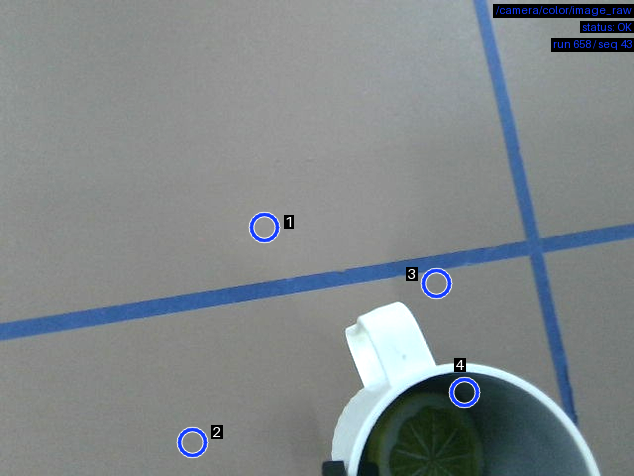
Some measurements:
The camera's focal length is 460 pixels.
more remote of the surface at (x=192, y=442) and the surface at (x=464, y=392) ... The surface at (x=192, y=442)
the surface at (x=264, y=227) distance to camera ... 0.295 metres
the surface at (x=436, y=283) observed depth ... 0.301 metres
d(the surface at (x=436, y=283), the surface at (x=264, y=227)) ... 0.117 metres
